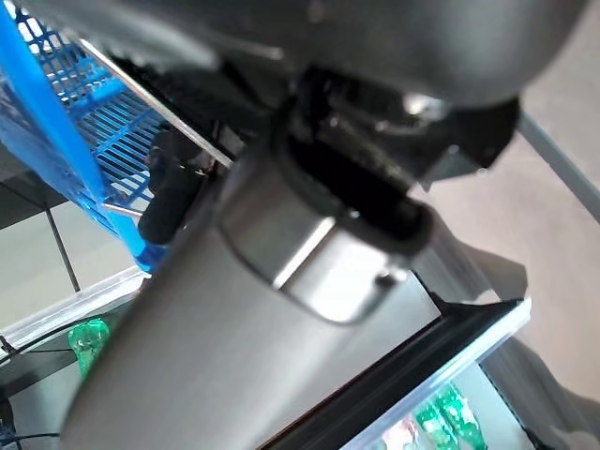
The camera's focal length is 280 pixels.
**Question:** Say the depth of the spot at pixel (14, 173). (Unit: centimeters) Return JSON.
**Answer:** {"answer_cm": 58.4}

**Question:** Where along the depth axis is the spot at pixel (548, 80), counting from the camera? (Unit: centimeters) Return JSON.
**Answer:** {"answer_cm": 48.5}

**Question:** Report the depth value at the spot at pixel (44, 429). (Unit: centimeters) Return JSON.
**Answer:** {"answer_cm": 59.3}

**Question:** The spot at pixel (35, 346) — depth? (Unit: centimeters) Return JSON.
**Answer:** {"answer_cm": 46.6}

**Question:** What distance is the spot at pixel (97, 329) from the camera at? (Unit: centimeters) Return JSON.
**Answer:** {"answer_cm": 46.9}

